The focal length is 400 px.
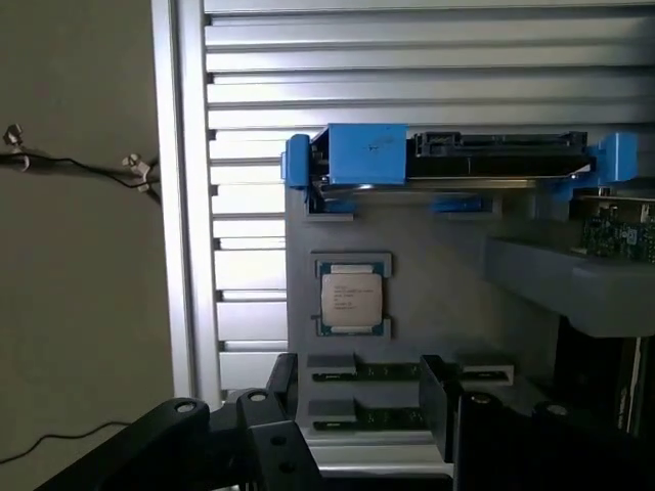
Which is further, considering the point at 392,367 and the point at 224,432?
the point at 392,367

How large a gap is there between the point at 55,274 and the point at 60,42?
627mm

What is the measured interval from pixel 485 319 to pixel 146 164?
0.70 m

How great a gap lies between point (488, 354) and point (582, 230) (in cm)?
10.7

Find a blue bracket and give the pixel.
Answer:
(358, 153)

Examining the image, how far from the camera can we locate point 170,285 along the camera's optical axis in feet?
0.97

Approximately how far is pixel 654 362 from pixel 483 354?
99mm

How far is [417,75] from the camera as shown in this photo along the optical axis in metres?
0.28

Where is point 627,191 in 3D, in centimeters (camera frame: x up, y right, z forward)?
(4.2, 21.8, 28.9)

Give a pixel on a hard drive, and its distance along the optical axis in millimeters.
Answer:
[491,152], 137 millimeters

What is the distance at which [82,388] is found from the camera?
45.34 inches

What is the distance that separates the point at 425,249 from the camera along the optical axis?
0.942 feet

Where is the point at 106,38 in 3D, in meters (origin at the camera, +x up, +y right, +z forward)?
(0.562, -0.582, 1.054)

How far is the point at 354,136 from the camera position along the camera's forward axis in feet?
0.43

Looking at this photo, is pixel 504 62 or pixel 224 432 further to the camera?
pixel 504 62

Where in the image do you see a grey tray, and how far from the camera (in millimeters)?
[450, 297], 291 millimeters

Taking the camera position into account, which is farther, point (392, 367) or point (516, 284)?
point (392, 367)

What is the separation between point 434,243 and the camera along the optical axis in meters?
0.29

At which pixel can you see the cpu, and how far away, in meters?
(350, 297), 0.276 meters

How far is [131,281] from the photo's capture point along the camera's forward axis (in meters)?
1.11

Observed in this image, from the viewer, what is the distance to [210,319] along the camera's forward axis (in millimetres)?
300

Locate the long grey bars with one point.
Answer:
(358, 371)
